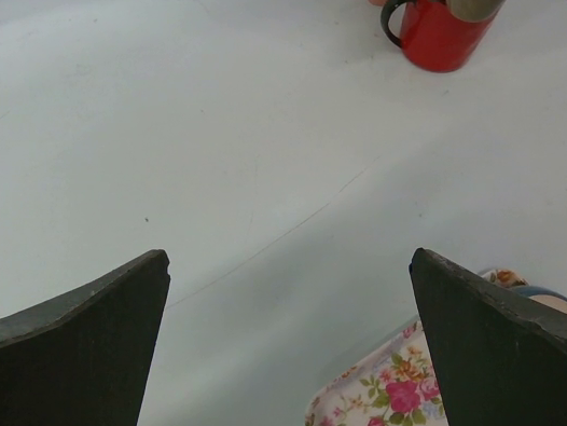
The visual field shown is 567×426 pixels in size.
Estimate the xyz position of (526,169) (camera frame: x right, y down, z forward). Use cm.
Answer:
(23.6, -4.2, 40.2)

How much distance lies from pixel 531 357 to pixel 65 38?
52.7 cm

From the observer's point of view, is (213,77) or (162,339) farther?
(213,77)

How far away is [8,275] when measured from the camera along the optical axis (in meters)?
0.348

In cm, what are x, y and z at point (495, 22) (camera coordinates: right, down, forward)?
(25.1, -22.6, 48.9)

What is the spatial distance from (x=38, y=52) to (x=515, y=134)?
508 millimetres

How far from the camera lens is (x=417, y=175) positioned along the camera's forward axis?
0.397m

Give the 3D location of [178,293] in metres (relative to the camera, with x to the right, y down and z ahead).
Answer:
(-0.085, 0.066, 0.344)

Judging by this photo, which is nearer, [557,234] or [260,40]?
[557,234]

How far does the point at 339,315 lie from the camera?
0.339 m

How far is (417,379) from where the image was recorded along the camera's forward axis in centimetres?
31.6

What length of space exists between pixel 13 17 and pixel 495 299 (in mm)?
569

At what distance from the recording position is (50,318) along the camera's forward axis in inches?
3.42

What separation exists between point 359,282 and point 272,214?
3.78 inches

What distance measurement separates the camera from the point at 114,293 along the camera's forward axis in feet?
0.347

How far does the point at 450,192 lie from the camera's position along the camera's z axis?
0.389 meters

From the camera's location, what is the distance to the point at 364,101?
0.433 meters

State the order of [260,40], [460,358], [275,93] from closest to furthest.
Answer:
[460,358]
[275,93]
[260,40]

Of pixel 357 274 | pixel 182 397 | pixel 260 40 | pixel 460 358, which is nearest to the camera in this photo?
pixel 460 358

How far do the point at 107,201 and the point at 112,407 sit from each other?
30.3 centimetres

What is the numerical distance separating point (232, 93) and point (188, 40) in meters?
0.091

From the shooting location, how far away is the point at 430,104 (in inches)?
17.07

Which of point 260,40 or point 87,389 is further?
point 260,40
